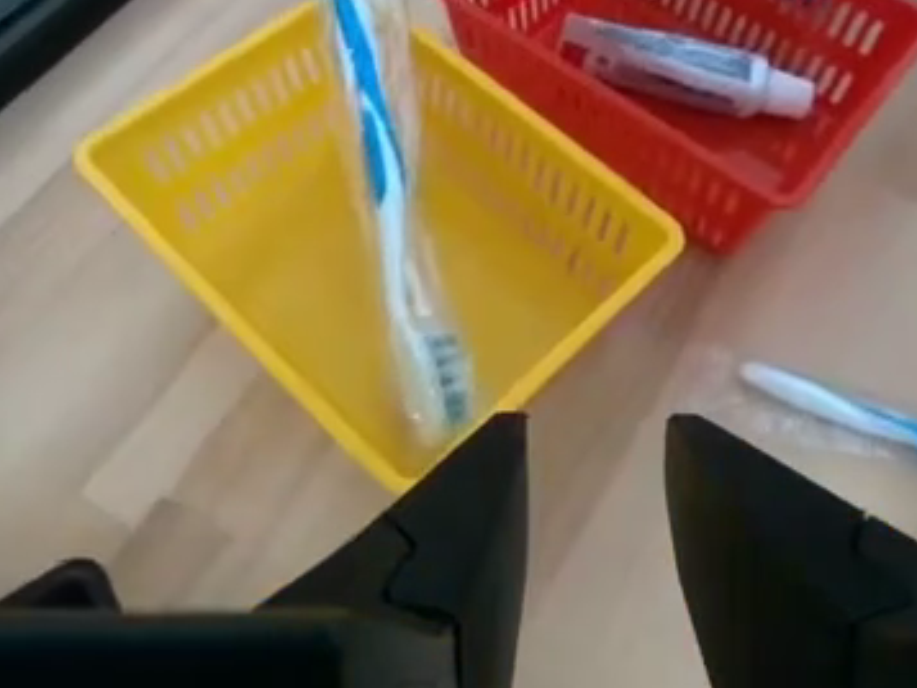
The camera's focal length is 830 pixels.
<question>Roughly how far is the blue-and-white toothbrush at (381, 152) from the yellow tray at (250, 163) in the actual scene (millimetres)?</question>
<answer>Best guess: 73 mm.</answer>
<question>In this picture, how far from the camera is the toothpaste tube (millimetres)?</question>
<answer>The toothpaste tube sits about 316 mm away.</answer>
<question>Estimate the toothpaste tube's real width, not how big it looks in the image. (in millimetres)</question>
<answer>I'd say 24 mm.</answer>
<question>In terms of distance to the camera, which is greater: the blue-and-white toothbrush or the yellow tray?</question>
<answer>It would be the yellow tray.</answer>
